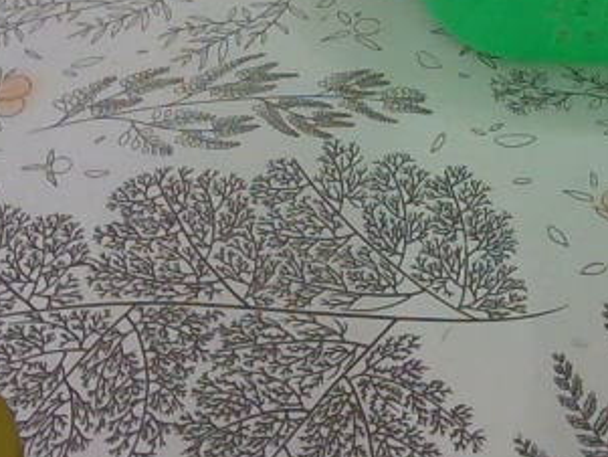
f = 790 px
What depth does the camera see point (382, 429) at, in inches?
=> 6.8
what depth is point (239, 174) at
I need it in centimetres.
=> 21.4
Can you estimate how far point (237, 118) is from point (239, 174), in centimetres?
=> 2.0
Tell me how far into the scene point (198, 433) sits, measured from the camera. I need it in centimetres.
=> 17.6
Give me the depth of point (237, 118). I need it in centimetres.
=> 22.5
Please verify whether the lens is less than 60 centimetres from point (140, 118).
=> Yep.
